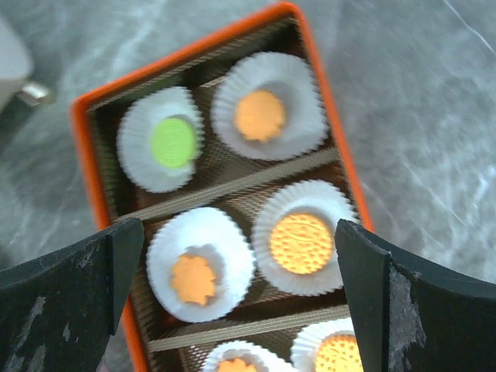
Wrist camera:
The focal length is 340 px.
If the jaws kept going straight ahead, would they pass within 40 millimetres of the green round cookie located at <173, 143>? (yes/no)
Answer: No
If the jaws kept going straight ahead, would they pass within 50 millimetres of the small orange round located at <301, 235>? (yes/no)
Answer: No
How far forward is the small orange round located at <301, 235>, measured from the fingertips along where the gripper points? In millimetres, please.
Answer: About 56 millimetres
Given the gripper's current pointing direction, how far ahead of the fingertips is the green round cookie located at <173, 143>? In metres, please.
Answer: About 0.136 metres
